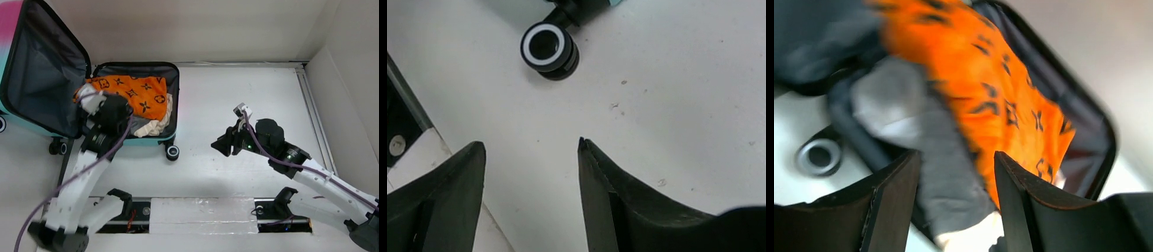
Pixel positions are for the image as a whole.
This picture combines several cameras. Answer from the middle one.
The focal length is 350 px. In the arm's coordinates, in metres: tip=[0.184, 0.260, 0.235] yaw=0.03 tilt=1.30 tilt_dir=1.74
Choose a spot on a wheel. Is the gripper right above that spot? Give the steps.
Wheel: pixel (549, 48)
Going straight down, the gripper lands at: (635, 200)
Offset right in the picture ≈ -0.061 m
Offset up in the picture ≈ 0.152 m
Picture right, in the arm's axes = (cos(yaw), sin(yaw)) = (cos(0.03), sin(0.03)) = (1.000, 0.030)
Picture up, in the arm's axes = (-sin(yaw), cos(yaw)) = (-0.030, 1.000)
Move = offset right · picture right + offset up · picture up = -0.061 · (1.000, 0.030) + 0.152 · (-0.030, 1.000) = (-0.066, 0.150) m
New position = tip + move = (0.184, 0.260) + (-0.066, 0.150) = (0.118, 0.410) m
Length of the move = √((-0.066)² + 0.150²) = 0.164 m
Lined up (within 0.02 m)? 0.164 ≥ 0.02, so no
